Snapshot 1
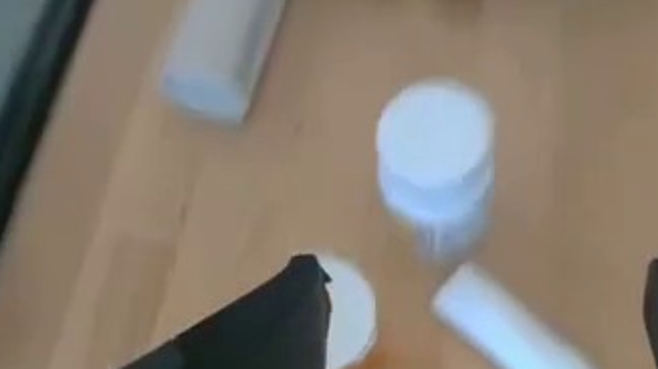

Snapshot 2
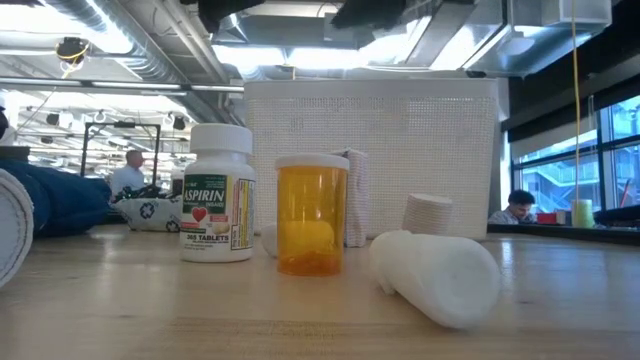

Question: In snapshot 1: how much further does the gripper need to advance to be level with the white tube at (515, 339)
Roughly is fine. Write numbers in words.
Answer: six inches

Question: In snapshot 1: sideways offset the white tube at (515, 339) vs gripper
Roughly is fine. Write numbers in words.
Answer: right by one inch

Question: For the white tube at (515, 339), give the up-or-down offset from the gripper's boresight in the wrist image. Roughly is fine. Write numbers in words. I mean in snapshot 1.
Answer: down by four inches

